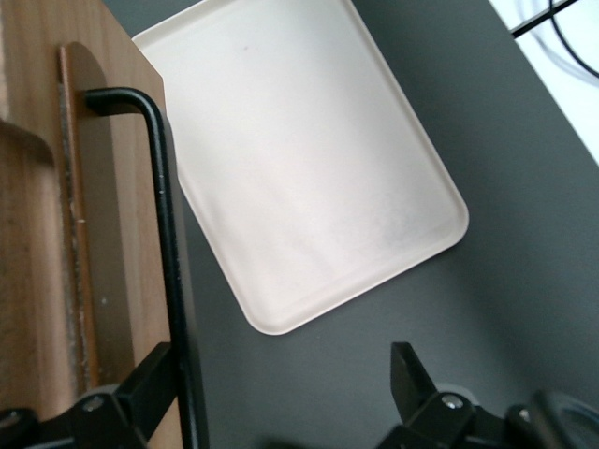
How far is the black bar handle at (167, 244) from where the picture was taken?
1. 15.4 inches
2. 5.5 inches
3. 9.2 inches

2

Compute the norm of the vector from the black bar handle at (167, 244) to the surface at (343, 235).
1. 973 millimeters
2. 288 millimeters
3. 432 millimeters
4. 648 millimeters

2

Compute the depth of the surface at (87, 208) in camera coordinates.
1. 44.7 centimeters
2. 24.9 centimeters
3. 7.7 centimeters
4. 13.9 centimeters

4

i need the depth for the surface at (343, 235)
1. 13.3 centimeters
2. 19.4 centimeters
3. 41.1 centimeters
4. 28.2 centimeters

3

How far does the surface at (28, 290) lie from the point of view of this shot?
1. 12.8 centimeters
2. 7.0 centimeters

1

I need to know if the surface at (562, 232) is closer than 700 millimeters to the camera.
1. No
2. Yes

2

